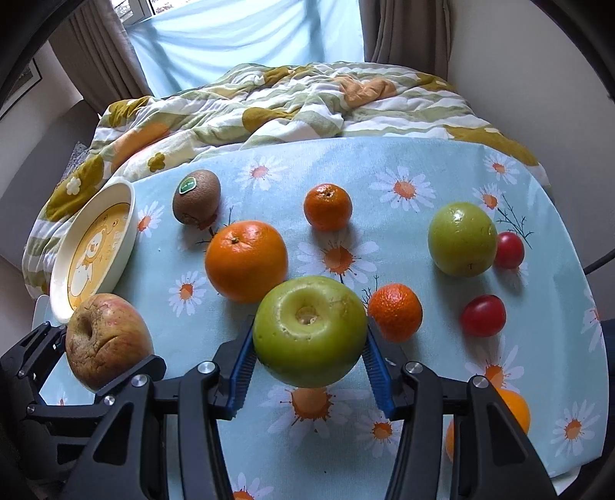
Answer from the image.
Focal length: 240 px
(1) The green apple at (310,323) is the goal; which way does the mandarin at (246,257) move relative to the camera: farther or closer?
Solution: Closer.
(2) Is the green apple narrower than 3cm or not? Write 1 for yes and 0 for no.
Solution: 0
